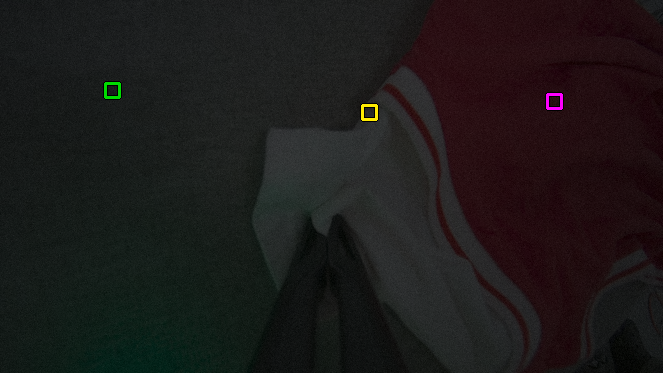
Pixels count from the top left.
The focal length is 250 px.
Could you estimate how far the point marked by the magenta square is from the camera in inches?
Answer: 5 inches.
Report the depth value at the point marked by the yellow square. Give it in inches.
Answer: 4 inches.
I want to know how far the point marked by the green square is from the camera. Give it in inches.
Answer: 3 inches.
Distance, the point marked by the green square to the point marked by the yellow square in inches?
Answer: 3 inches.
